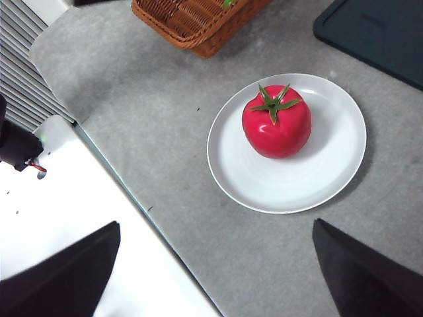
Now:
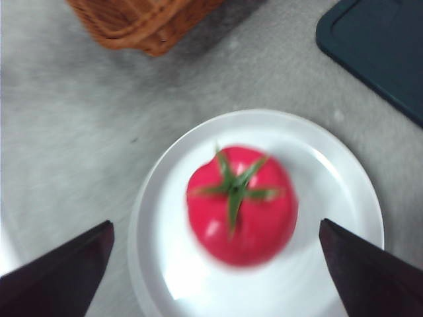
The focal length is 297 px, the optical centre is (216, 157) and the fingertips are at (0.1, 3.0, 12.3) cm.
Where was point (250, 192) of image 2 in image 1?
[282, 105]
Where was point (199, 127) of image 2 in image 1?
[243, 90]
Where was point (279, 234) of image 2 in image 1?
[301, 126]
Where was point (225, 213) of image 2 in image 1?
[269, 118]
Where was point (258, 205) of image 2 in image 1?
[287, 111]
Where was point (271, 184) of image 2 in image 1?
[293, 98]
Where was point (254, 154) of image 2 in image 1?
[282, 86]
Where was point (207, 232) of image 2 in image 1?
[259, 130]
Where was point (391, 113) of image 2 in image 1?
[366, 67]
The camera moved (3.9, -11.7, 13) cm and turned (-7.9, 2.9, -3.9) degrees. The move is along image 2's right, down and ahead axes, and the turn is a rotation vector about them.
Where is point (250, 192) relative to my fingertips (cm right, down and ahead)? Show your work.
Match in image 1: (282, 105)
Lens distortion: small
Corrected for the turn = (282, 105) rotated by (7.9, -2.9, 3.9) degrees = (273, 67)
Disparity in y = 67 - 192 = -125 px
Pixels from centre = 67 - 157 = -90 px
Depth = (focal length * move down - pixels from centre * move ahead) / disparity = (297 * (-11.7) - (-90) * 13) / (-125) = (-3474.9 - (-1170)) / (-125) = -2304.9 / (-125) = 18.4 cm
Right of the camera = (x - centre x) * depth / focal length = (250 - 216) * 18.4 / 297 = 2.1 cm
Down from the camera = (y - centre y) * depth / focal length = (192 - 157) * 18.4 / 297 = 2.2 cm
Offset = (right, down, depth) - fingertips = (2.1, 2.2, 18.4) - (0.1, 3.0, 12.3) = (2.0, -0.8, 6.1) cm
Would closing now pinch that exact spot? no
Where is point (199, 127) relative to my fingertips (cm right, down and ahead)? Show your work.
Match in image 1: (243, 90)
Lens distortion: small
Corrected for the turn = (243, 90) rotated by (7.9, -2.9, 3.9) degrees = (235, 47)
Disparity in y = 47 - 127 = -80 px
Pixels from centre = 47 - 157 = -110 px
Depth = (focal length * move down - pixels from centre * move ahead) / disparity = (297 * (-11.7) - (-110) * 13) / (-80) = (-3474.9 - (-1430)) / (-80) = -2044.9 / (-80) = 25.6 cm
Right of the camera = (x - centre x) * depth / focal length = (199 - 216) * 25.6 / 297 = -1.5 cm
Down from the camera = (y - centre y) * depth / focal length = (127 - 157) * 25.6 / 297 = -2.6 cm
Offset = (right, down, depth) - fingertips = (-1.5, -2.6, 25.6) - (0.1, 3.0, 12.3) = (-1.6, -5.6, 13.3) cm
Would closing now pinch that exact spot? no
